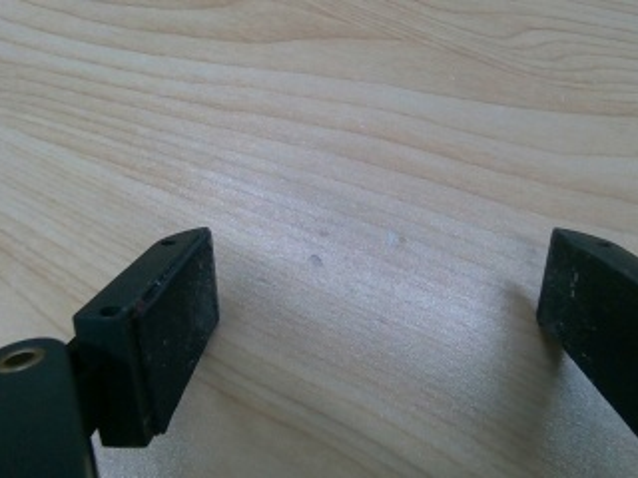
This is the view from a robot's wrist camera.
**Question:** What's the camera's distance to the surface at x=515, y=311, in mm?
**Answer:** around 101 mm

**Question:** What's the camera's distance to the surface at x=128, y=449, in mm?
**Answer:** around 84 mm

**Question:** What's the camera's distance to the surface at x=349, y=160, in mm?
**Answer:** around 124 mm

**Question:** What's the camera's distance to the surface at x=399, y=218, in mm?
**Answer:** around 114 mm

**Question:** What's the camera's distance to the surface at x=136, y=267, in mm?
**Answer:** around 74 mm

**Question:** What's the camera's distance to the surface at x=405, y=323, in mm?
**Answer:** around 101 mm

